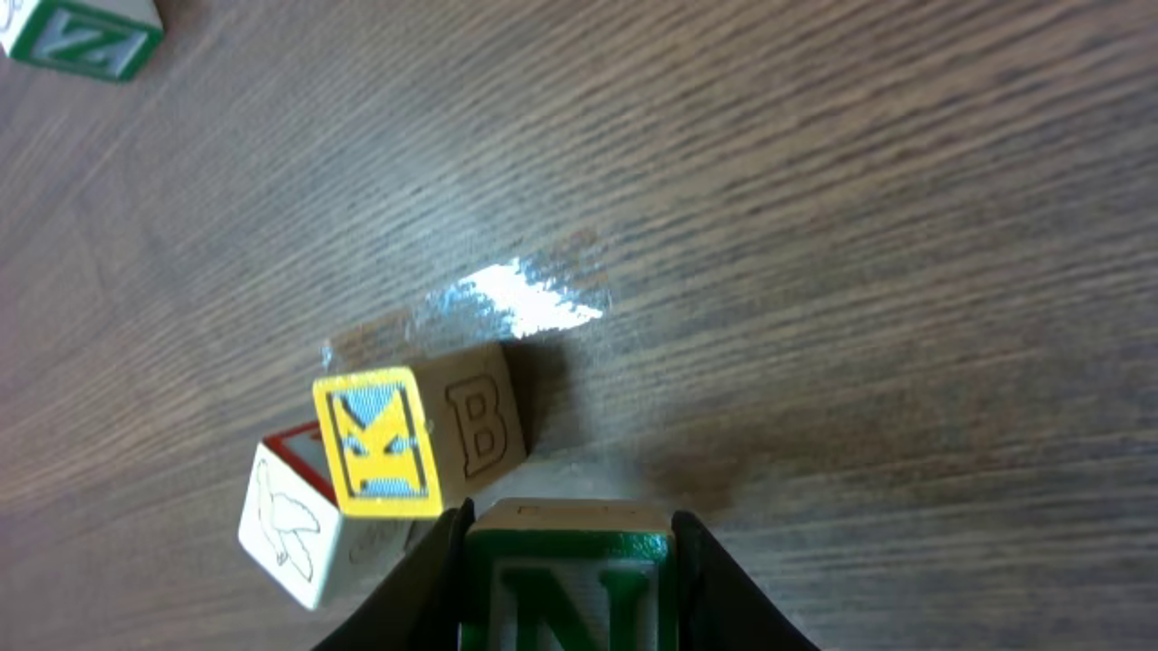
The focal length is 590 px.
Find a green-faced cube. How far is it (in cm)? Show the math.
Location: (569, 557)
Opposite edges: (469, 575), (673, 575)
Size in pixels = 673 - 469 = 204 px
True size: about 2.8 cm
Depth = focal length * true size / size in pixels = 590 * 2.8 / 204 = 8.1 cm
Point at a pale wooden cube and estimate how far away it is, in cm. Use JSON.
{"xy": [420, 418], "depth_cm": 10.9}
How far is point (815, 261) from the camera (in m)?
0.103
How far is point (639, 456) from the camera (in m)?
0.123
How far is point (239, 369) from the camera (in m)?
0.183
